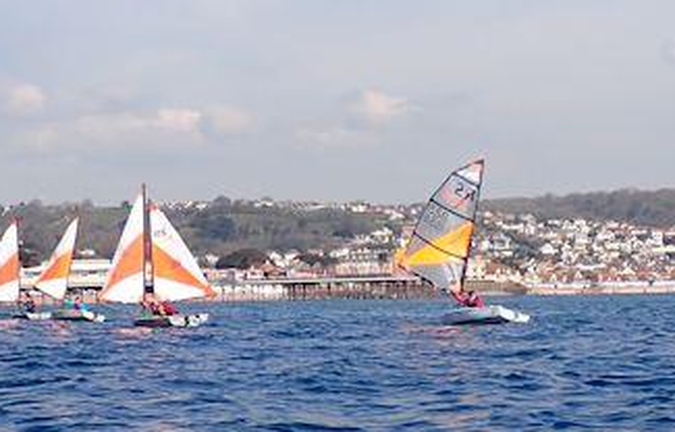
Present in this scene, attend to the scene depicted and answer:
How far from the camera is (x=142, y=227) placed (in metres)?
78.1

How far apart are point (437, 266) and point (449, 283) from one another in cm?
155

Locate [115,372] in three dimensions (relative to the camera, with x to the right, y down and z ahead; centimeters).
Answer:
(-629, 444, 4030)

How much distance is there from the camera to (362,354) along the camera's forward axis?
49.7 m

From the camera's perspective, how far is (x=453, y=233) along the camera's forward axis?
2595 inches

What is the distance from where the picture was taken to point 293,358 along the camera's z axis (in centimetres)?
4753

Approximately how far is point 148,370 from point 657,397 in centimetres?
1729

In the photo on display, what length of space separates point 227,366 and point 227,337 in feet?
80.3

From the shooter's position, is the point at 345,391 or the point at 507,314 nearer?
the point at 345,391

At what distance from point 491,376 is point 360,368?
636cm

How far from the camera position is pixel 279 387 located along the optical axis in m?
33.9

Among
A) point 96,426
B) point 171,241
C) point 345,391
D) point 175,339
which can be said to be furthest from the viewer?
point 171,241

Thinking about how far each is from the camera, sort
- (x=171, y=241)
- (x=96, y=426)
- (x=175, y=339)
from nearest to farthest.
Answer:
(x=96, y=426)
(x=175, y=339)
(x=171, y=241)

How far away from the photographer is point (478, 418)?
978 inches

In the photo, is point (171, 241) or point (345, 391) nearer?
point (345, 391)

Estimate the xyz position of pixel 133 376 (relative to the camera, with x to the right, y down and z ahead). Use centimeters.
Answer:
(-550, 436, 3849)

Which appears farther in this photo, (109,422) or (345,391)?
(345,391)

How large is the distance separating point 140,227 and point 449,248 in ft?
64.6

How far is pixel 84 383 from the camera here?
120ft

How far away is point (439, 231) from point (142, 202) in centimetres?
1901

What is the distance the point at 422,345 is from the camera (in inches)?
2098

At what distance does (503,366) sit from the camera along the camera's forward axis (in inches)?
1567

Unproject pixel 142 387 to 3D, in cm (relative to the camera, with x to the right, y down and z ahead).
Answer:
(-475, 417, 3460)
